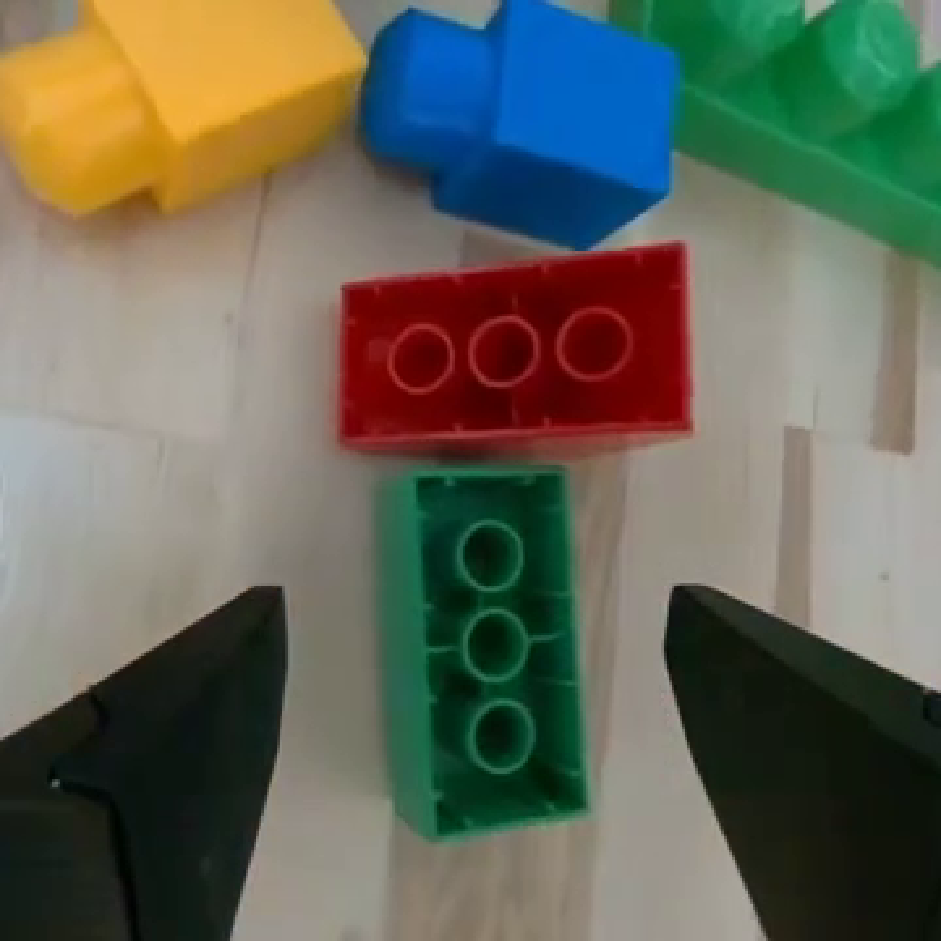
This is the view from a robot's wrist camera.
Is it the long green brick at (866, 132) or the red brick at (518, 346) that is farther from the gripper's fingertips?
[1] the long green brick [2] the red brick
[1]
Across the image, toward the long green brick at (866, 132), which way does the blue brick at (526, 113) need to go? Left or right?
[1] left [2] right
[2]
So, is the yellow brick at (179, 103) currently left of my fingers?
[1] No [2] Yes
[2]
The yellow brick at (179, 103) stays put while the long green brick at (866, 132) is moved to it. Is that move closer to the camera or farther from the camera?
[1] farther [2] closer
[2]
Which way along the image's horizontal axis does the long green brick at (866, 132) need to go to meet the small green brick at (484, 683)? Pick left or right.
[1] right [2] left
[2]
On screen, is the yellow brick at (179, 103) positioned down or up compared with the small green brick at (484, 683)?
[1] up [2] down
[1]
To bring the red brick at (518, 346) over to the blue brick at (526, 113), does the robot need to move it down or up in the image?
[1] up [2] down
[1]
